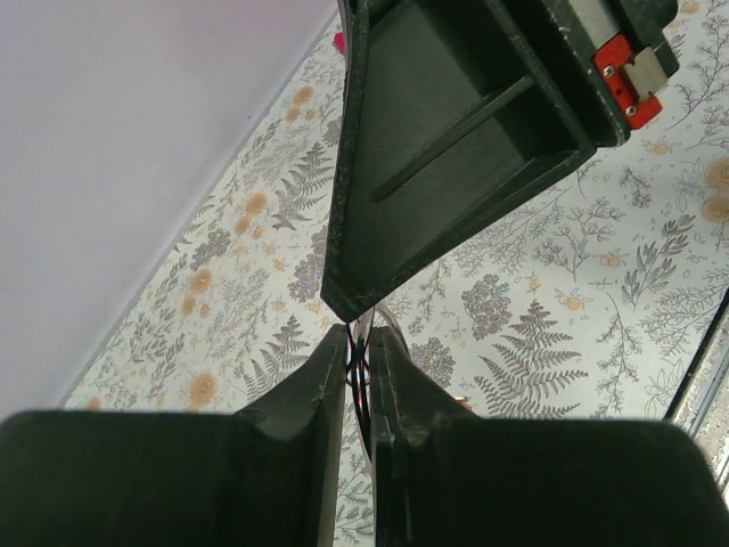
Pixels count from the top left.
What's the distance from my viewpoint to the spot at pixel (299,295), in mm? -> about 593 millimetres
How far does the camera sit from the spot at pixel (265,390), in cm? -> about 55.6 centimetres
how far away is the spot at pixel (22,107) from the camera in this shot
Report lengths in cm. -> about 55.0 centimetres
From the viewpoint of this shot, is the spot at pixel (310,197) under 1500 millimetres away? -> yes
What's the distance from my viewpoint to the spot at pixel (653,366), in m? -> about 0.394 metres
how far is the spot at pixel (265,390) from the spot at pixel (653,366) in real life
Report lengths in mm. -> about 422 millimetres
